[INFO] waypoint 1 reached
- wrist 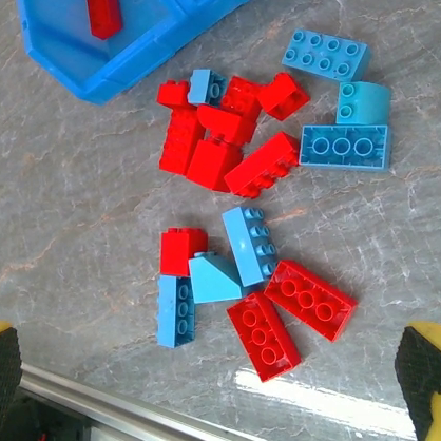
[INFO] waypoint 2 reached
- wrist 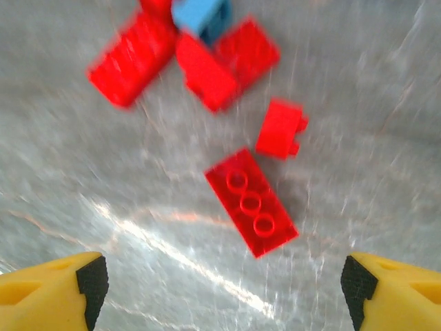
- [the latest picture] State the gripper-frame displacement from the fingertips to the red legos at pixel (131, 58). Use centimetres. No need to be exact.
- left by 6 centimetres / up by 6 centimetres / forward by 12 centimetres
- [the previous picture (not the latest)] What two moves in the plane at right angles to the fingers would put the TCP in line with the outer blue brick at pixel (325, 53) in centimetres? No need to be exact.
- right by 10 centimetres / up by 2 centimetres
